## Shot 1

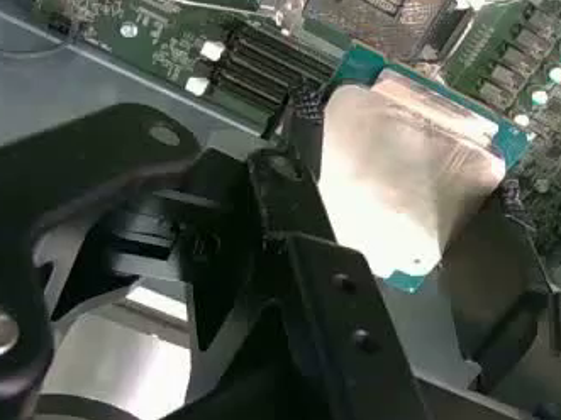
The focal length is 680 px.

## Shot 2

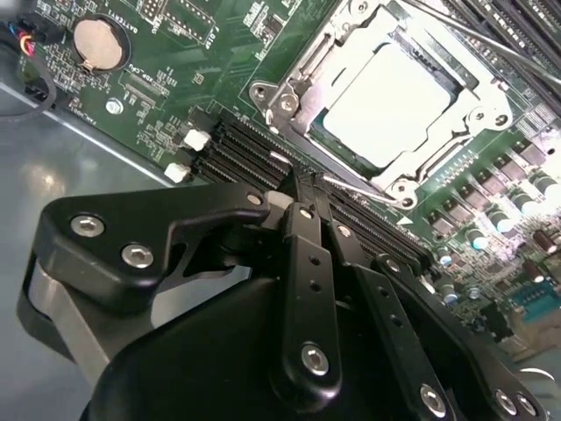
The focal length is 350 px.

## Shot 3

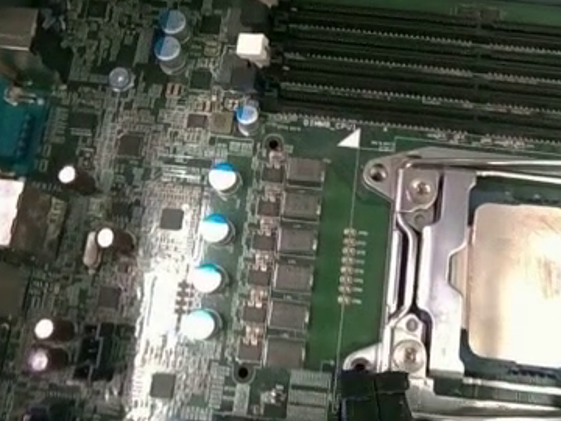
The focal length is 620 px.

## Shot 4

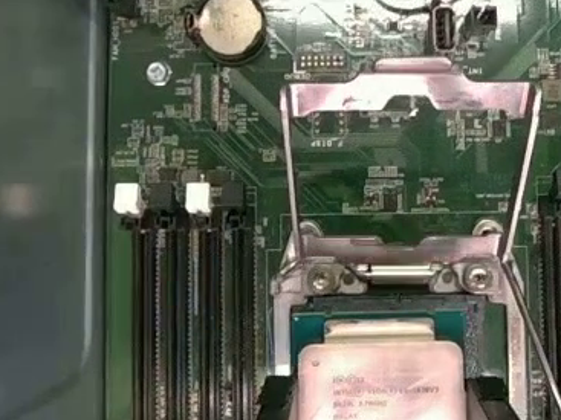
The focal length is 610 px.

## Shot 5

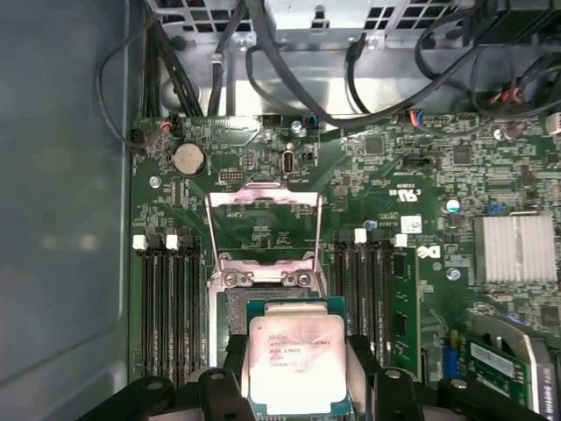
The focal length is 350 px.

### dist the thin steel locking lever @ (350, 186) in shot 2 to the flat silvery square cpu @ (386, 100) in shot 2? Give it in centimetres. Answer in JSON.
{"result_cm": 4.8}

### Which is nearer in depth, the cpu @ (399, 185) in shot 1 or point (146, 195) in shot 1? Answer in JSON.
{"result": "point (146, 195) in shot 1"}

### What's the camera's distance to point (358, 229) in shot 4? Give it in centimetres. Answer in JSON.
{"result_cm": 18.6}

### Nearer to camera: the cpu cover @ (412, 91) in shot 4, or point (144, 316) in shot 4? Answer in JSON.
{"result": "cpu cover @ (412, 91) in shot 4"}

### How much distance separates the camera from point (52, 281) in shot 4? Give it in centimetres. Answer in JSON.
{"result_cm": 17.0}

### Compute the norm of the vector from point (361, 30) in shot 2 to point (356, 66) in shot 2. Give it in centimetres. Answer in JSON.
{"result_cm": 1.4}

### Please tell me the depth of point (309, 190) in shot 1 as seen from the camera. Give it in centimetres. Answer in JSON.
{"result_cm": 10.9}

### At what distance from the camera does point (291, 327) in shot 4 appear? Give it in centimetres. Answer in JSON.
{"result_cm": 16.5}

